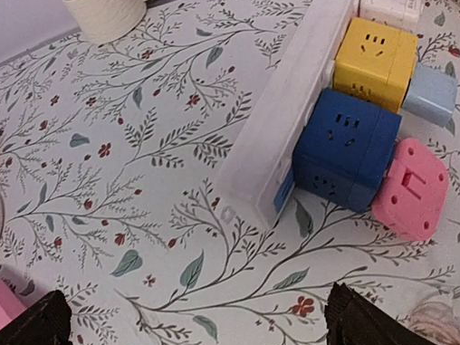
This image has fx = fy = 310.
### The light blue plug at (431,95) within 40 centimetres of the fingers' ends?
yes

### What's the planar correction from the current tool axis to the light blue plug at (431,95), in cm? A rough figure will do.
18 centimetres right / 5 centimetres up

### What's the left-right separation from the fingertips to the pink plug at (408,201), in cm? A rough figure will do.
15 centimetres right

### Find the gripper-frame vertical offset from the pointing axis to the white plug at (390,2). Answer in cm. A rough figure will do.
12 centimetres up

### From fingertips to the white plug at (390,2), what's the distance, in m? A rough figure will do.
0.28 metres

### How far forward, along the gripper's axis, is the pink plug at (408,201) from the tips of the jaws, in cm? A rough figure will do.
8 centimetres

